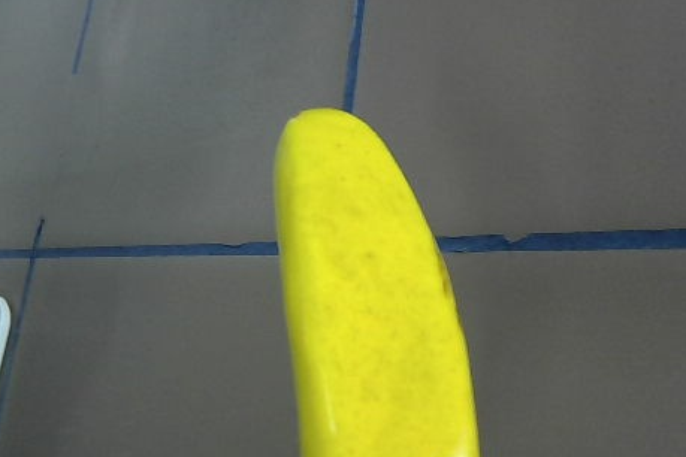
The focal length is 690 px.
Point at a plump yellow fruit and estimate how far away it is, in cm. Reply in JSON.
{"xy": [378, 347], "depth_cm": 12.4}
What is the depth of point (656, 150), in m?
0.357
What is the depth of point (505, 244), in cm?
39.7
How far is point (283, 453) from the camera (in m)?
0.459
